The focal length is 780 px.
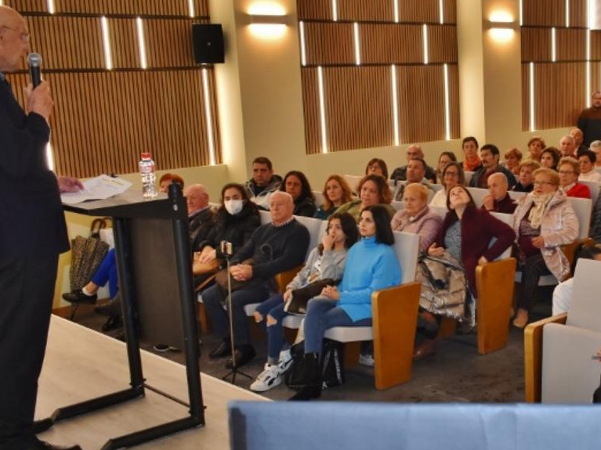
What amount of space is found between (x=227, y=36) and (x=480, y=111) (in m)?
4.34

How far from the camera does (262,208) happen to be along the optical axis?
6910mm

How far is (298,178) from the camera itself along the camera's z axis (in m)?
6.86

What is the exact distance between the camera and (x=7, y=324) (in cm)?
255

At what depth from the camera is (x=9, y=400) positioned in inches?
102

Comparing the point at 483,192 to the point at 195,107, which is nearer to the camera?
the point at 483,192

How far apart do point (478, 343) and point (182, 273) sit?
10.2 ft

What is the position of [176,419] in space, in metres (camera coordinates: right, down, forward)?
(-0.47, 0.74, 3.02)

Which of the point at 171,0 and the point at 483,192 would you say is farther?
the point at 171,0

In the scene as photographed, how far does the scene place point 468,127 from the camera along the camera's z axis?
1170cm

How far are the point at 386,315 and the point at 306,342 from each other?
0.50 metres

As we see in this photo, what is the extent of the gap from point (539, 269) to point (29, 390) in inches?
162

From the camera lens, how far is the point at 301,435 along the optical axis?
1014 mm

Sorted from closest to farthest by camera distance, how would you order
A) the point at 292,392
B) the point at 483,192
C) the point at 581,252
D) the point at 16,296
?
1. the point at 16,296
2. the point at 292,392
3. the point at 581,252
4. the point at 483,192

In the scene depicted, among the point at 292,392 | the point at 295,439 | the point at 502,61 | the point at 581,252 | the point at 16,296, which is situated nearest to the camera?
the point at 295,439

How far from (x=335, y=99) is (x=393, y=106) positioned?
1083 mm

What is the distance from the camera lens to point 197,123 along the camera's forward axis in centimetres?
927

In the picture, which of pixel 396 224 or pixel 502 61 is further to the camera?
pixel 502 61

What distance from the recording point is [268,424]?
1025mm

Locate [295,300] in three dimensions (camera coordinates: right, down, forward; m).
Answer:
(-0.03, 0.48, 4.94)

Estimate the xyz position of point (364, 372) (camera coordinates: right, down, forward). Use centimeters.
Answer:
(42, 96, 508)

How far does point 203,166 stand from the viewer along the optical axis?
931cm

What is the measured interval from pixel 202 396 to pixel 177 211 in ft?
2.74
